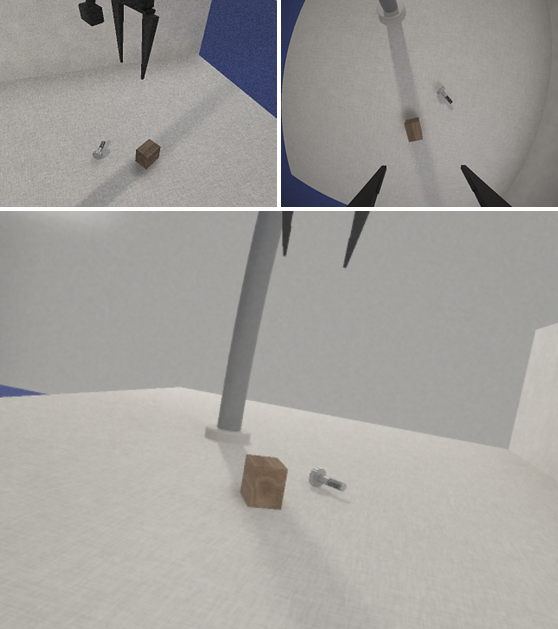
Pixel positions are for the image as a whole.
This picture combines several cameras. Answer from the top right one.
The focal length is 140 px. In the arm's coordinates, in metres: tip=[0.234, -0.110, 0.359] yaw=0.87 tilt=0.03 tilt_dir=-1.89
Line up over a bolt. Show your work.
Bolt: pixel (444, 94)
Going straight down, the gripper lands at: (420, 110)
Error right in the image ≈ 0.068 m
Error up in the image ≈ 0.051 m
Image right, in the arm's axes = (cos(yaw), sin(yaw)) = (cos(0.87), sin(0.87)) = (0.645, 0.764)
Image up, in the arm's axes = (-sin(yaw), cos(yaw)) = (-0.764, 0.645)
Move = error right × image right + error up × image up = 0.068 × (0.645, 0.764) + 0.051 × (-0.764, 0.645) = (0.005, 0.085) m
Target = tip + move = (0.234, -0.110) + (0.005, 0.085) = (0.239, -0.025) m
Distance to move = √(0.005² + 0.085²) = 0.085 m
Lined up before the move (within 0.02 m)? 0.085 ≥ 0.02, so no
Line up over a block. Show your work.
Block: pixel (413, 129)
Going straight down, the gripper lands at: (420, 110)
Error right in the image ≈ -0.017 m
Error up in the image ≈ -0.046 m
Image right, in the arm's axes = (cos(yaw), sin(yaw)) = (cos(0.87), sin(0.87)) = (0.645, 0.764)
Image up, in the arm's axes = (-sin(yaw), cos(yaw)) = (-0.764, 0.645)
Move = error right × image right + error up × image up = -0.017 × (0.645, 0.764) + (-0.046) × (-0.764, 0.645) = (0.024, -0.043) m
Target = tip + move = (0.234, -0.110) + (0.024, -0.043) = (0.258, -0.153) m
Distance to move = √(0.024² + (-0.043)²) = 0.049 m
Lined up before the move (within 0.02 m)? 0.049 ≥ 0.02, so no
